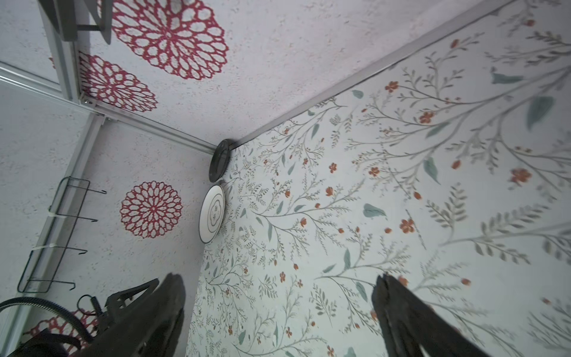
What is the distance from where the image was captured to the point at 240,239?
513 mm

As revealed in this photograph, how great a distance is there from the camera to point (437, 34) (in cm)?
28.2

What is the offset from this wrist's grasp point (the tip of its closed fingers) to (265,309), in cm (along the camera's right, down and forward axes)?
(-3.5, 19.7, 29.3)

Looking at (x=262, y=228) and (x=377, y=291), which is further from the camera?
(x=262, y=228)

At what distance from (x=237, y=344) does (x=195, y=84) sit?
55.1 centimetres

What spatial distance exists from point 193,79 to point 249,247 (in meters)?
0.390

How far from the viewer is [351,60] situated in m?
0.374

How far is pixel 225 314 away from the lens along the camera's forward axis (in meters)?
0.482

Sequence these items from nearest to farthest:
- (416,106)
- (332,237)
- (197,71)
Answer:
(416,106) → (332,237) → (197,71)

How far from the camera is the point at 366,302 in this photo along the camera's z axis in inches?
10.16

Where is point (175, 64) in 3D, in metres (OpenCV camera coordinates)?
(-0.231, -0.217, 0.423)

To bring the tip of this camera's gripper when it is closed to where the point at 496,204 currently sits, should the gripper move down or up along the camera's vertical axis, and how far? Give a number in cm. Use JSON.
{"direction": "up", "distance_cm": 2.2}

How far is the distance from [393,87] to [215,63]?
34.0cm

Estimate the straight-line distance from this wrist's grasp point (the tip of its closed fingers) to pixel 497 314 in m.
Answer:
0.219

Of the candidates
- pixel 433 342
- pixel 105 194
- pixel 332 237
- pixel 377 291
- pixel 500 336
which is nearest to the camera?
pixel 433 342

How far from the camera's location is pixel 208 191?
0.708 meters

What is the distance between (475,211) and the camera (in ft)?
0.666

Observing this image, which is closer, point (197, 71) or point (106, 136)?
point (197, 71)

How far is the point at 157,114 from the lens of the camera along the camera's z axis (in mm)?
610

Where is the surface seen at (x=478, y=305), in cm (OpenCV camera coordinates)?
(18.3, 11.6, 18.6)

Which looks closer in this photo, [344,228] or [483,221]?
[483,221]

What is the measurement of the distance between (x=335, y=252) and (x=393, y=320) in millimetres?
233

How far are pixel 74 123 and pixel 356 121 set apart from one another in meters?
0.730

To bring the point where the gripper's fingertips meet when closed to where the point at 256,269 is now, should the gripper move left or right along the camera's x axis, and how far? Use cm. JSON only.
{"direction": "left", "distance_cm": 5.9}

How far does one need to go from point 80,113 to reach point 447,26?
2.771ft

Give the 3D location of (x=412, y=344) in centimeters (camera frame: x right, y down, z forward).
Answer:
(5.0, 6.3, 7.8)

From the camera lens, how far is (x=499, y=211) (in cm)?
19.1
